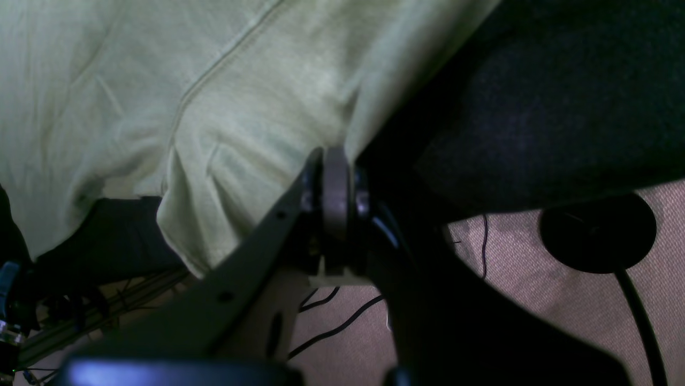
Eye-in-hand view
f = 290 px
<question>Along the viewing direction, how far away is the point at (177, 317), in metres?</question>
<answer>Around 0.053 m.</answer>
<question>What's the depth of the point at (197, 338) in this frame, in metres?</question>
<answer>About 0.048 m.</answer>
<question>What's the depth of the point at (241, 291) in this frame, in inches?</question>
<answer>Roughly 2.3 in from the viewpoint.</answer>
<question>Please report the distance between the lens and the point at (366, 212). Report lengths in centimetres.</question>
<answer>It's about 8.9 cm away.</answer>
